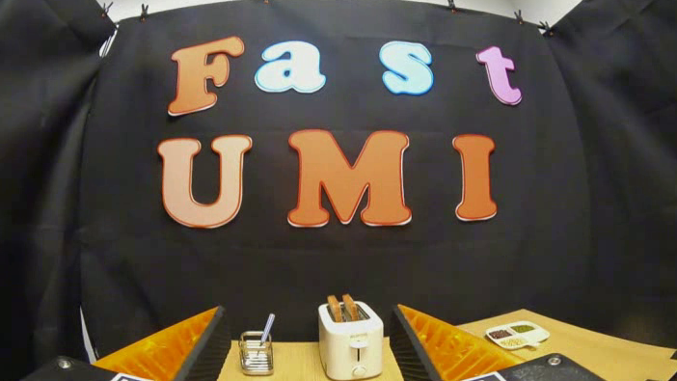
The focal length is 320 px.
the spot at (215, 294) z-depth - 788 mm
the spot at (345, 85) z-depth - 910 mm
the spot at (388, 286) z-depth - 823 mm
the spot at (207, 134) z-depth - 853 mm
the spot at (372, 89) z-depth - 916 mm
the spot at (297, 275) z-depth - 806 mm
sensor-to-spot at (550, 146) distance - 963 mm
